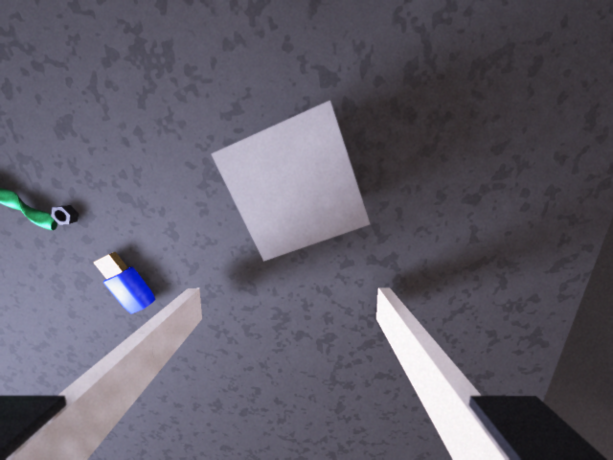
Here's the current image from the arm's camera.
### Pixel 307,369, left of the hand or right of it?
right

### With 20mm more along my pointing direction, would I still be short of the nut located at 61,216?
no

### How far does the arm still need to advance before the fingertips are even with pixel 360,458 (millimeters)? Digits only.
30

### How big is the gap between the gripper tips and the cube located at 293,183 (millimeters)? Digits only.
77

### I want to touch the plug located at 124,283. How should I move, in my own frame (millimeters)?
left 93; up 10; forward 3

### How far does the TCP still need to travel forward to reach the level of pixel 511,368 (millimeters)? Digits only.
10

